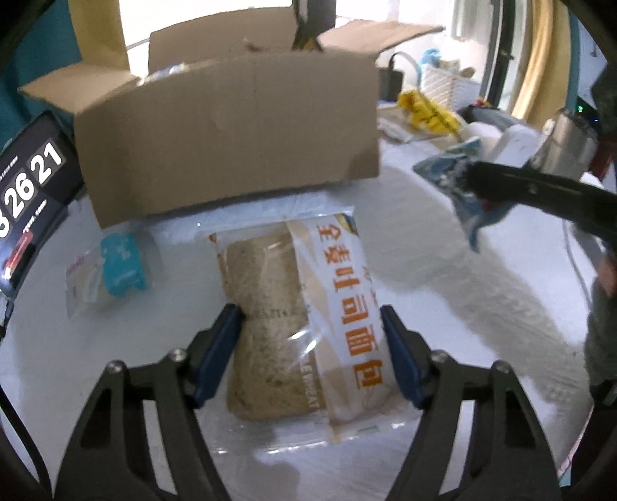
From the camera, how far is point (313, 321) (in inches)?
4.04

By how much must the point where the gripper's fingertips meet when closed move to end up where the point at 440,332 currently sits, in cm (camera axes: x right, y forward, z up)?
(8.8, 0.0, -1.9)

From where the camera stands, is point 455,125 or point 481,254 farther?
point 455,125

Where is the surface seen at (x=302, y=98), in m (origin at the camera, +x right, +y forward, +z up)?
(-0.003, 0.156, 0.118)

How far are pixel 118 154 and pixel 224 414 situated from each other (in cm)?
19.7

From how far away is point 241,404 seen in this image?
0.292 feet

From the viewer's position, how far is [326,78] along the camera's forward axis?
0.488 feet

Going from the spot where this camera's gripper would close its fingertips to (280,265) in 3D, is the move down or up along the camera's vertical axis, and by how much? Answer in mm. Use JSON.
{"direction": "up", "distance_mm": 27}

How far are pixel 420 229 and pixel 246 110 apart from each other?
171 millimetres

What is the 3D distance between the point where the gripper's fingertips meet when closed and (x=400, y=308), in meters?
0.064

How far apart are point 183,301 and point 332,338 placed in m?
0.107

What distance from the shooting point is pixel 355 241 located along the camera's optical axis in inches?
4.62

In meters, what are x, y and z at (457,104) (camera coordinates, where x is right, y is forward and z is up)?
(0.287, 0.316, 0.278)

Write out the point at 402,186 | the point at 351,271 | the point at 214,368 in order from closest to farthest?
the point at 214,368, the point at 351,271, the point at 402,186

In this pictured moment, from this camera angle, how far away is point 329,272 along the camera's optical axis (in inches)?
4.36

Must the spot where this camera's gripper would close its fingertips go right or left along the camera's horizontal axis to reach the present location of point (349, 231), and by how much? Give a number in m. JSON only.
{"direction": "right", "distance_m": 0.022}

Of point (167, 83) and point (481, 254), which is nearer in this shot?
point (167, 83)

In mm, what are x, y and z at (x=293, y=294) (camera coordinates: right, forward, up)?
(-6, 108, -20)

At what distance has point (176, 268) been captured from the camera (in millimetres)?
162

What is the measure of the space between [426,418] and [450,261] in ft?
0.486

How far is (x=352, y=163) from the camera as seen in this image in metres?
0.205

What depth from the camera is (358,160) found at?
0.205 m

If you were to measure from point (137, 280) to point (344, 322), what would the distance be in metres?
0.139

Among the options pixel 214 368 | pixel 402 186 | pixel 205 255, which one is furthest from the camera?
pixel 402 186

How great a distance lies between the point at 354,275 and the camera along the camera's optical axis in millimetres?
110

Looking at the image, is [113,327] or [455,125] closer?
[113,327]

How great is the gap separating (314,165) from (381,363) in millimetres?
165
